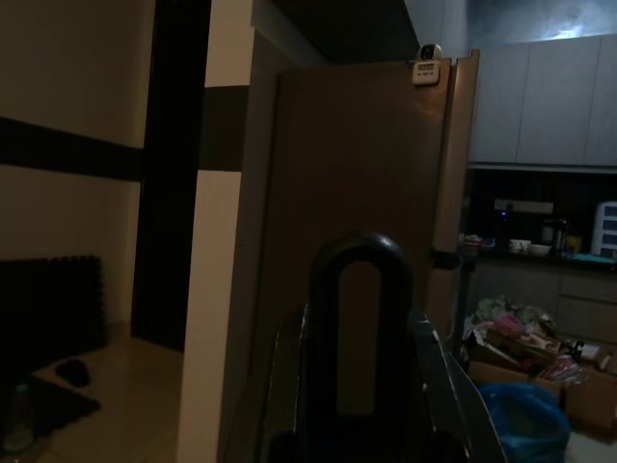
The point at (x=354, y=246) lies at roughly 8.4cm from the camera.
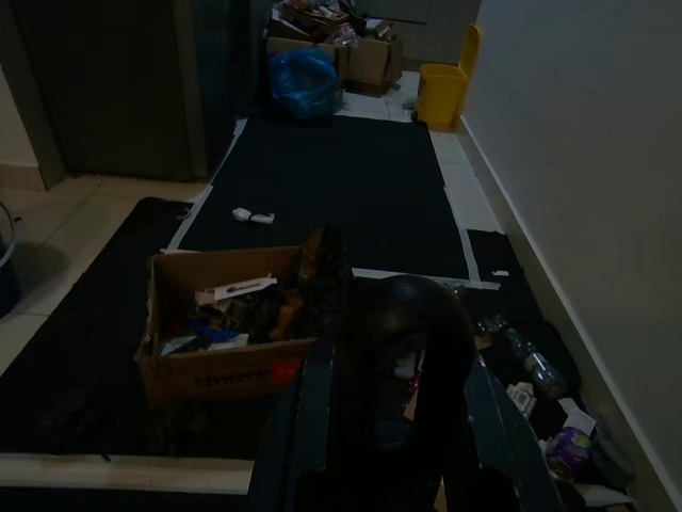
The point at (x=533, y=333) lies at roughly 112.2cm from the camera.
